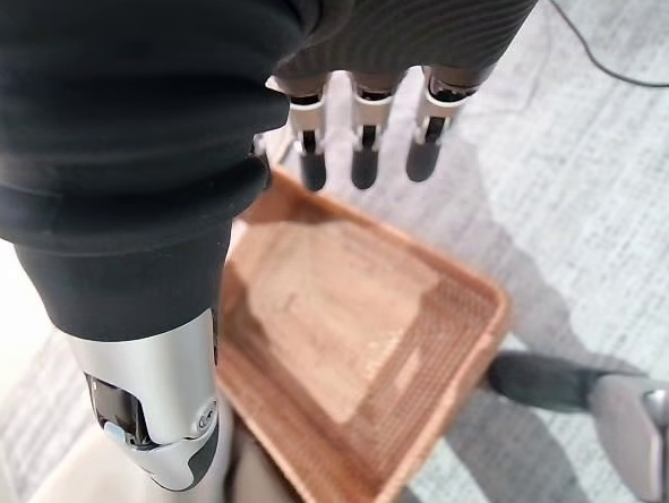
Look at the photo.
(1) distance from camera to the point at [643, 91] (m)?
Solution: Around 0.524 metres.
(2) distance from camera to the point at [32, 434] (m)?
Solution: Around 0.841 metres.
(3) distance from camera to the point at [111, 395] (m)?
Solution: Around 0.051 metres.
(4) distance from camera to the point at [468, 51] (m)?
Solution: Around 0.110 metres.
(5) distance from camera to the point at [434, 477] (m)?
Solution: Around 0.469 metres.
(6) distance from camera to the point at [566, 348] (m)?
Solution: Around 0.462 metres.
